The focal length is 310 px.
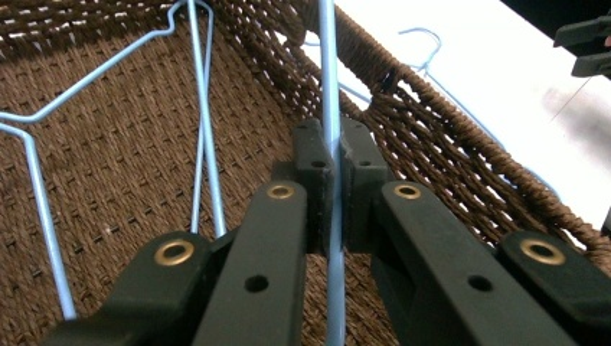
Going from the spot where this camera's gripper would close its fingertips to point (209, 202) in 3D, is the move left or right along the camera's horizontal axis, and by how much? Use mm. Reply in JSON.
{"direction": "left", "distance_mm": 76}

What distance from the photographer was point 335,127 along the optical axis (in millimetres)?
107

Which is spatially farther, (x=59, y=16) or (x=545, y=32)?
(x=545, y=32)

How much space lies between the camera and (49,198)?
7.99 inches

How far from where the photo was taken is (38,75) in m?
0.244

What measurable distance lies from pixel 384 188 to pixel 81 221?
20.6cm

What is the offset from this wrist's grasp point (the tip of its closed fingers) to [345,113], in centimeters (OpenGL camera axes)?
(2.6, 4.2, -13.5)

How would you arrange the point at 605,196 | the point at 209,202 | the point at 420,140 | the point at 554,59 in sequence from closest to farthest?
the point at 420,140, the point at 209,202, the point at 605,196, the point at 554,59

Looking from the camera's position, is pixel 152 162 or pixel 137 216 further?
pixel 152 162

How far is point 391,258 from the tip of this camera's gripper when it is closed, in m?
0.043

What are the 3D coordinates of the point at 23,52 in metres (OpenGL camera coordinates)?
(-0.226, 0.097, -0.250)

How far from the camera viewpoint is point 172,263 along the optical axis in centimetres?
6.0

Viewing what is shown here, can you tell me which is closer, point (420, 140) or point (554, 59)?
point (420, 140)

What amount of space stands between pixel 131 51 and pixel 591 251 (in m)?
0.343

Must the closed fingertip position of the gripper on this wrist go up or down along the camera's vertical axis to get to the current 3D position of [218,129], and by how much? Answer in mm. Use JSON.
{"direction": "up", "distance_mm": 33}

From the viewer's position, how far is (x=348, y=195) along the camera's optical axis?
0.288 ft

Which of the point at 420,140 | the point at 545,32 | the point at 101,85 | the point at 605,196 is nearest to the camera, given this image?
the point at 420,140

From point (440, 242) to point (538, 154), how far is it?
1.323 feet

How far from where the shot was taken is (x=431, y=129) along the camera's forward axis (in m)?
0.197

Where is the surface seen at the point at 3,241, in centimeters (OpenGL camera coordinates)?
(-17.9, -4.0, -18.4)

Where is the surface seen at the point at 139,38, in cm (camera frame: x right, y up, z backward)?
(-15.5, 12.6, -28.8)

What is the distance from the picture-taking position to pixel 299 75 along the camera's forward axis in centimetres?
25.8

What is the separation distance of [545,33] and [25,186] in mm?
789

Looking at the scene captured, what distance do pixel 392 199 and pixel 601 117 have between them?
571mm

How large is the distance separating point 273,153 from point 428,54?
0.286 meters

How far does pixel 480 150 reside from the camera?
0.177 meters

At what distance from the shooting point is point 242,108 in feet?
0.925
